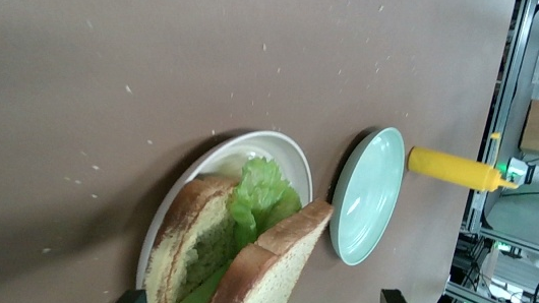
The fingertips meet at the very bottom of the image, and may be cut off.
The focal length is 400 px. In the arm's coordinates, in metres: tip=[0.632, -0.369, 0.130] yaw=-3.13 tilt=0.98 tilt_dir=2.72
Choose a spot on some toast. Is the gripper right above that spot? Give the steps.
Toast: pixel (253, 291)
Going straight down, the gripper lands at: (99, 200)
Error right in the picture ≈ 0.029 m
Error up in the picture ≈ -0.039 m
Picture right, in the arm's axes = (cos(yaw), sin(yaw)) = (cos(-3.13), sin(-3.13)) = (-1.000, -0.012)
Picture up, in the arm's axes = (-sin(yaw), cos(yaw)) = (0.012, -1.000)
Move = error right × picture right + error up × picture up = 0.029 × (-1.000, -0.012) + (-0.039) × (0.012, -1.000) = (-0.029, 0.039) m
New position = tip + move = (0.632, -0.369) + (-0.029, 0.039) = (0.603, -0.330) m
Length of the move = √((-0.029)² + 0.039²) = 0.049 m
Lined up (within 0.02 m)? 0.049 ≥ 0.02, so no
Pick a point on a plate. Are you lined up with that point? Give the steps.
Plate: pixel (366, 190)
Going straight down, the gripper lands at: (99, 200)
Error right in the picture ≈ 0.359 m
Error up in the picture ≈ -0.169 m (measured parallel to the ground, though from here the point appears above the landing spot)
Picture right, in the arm's axes = (cos(yaw), sin(yaw)) = (cos(-3.13), sin(-3.13)) = (-1.000, -0.012)
Picture up, in the arm's axes = (-sin(yaw), cos(yaw)) = (0.012, -1.000)
Move = error right × picture right + error up × picture up = 0.359 × (-1.000, -0.012) + (-0.169) × (0.012, -1.000) = (-0.361, 0.165) m
New position = tip + move = (0.632, -0.369) + (-0.361, 0.165) = (0.271, -0.204) m
Length of the move = √((-0.361)² + 0.165²) = 0.397 m
Lined up (within 0.02 m)? 0.397 ≥ 0.02, so no
